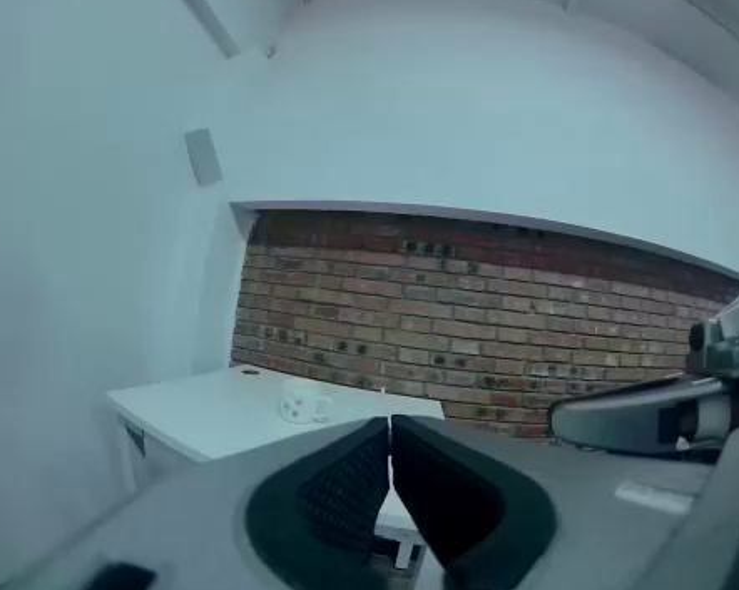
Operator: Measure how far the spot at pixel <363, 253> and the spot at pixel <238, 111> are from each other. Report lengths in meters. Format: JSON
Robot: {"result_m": 0.898}
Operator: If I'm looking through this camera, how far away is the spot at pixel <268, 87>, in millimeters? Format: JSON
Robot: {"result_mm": 944}
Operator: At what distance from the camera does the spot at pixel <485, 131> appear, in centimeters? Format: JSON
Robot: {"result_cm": 73.6}
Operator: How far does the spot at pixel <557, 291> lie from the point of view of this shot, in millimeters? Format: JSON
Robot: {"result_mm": 821}
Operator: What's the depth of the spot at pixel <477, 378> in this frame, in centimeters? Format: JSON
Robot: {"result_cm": 83.6}
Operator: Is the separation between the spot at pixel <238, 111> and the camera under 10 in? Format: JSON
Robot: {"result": false}
